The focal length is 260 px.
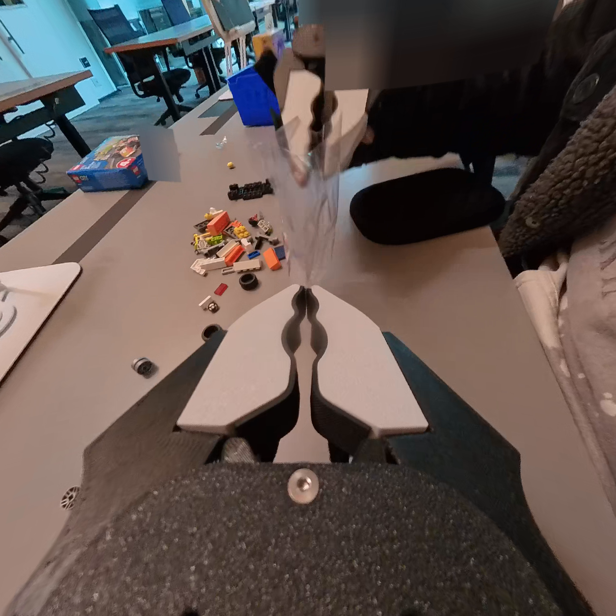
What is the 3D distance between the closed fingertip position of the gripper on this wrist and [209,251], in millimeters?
253

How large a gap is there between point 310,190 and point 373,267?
0.178 meters

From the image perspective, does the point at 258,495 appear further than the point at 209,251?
No

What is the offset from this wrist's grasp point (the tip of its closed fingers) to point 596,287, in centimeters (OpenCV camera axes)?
(21.1, -0.5, 4.4)

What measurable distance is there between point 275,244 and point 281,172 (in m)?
0.217

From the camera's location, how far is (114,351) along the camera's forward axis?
0.272 meters

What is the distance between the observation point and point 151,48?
240.5 centimetres

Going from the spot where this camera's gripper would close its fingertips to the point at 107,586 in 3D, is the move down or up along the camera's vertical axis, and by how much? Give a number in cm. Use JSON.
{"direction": "down", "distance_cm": 5.0}

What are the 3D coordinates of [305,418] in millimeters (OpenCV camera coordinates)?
(-2, 88, 206)

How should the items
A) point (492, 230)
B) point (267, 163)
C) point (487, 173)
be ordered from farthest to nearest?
1. point (487, 173)
2. point (492, 230)
3. point (267, 163)

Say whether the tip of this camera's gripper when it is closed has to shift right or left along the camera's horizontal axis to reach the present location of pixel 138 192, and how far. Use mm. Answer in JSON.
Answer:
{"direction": "left", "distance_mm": 333}

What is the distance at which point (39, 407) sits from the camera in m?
0.242

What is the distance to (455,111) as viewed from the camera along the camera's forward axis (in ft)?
0.968

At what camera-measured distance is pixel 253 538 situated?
0.043 metres

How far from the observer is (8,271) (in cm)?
39.3

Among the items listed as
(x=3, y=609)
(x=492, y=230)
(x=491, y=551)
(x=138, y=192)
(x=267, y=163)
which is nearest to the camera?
(x=491, y=551)

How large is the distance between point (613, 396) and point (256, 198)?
45.7 centimetres

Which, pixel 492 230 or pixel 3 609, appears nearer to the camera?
pixel 3 609

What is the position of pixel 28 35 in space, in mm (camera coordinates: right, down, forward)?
(-3915, -3817, 3615)

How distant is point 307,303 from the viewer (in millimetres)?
121

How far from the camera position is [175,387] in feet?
0.237

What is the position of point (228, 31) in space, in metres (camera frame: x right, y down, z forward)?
(-0.245, -0.848, 0.793)

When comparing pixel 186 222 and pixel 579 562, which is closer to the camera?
pixel 579 562

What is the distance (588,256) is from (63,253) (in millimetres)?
641

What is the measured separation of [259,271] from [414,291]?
0.181m

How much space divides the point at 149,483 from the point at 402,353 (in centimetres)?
7.5

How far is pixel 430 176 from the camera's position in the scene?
36.5 cm
